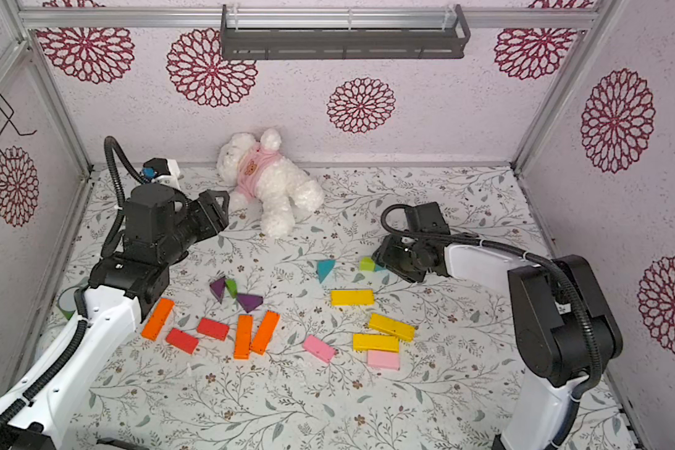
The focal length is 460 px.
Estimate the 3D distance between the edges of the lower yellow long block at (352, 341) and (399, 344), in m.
0.093
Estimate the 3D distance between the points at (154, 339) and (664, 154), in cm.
101.5
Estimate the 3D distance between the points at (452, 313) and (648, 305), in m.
0.346
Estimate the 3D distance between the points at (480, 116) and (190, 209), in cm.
82.1
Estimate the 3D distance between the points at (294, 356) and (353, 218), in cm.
38.5
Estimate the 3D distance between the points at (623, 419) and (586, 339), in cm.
55.3
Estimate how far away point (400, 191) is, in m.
1.189
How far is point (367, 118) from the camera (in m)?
1.182
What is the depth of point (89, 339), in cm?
49.4
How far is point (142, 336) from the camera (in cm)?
92.9
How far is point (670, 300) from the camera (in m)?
0.809
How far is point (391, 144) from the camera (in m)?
1.237
